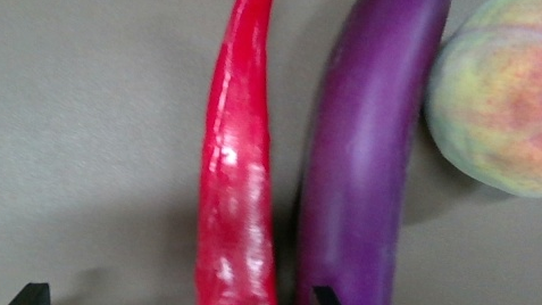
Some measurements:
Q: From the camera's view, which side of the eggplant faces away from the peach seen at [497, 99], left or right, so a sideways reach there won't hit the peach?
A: left
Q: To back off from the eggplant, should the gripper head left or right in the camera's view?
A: left
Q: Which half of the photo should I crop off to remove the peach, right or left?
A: right
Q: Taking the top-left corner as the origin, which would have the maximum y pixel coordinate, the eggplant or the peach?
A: the peach
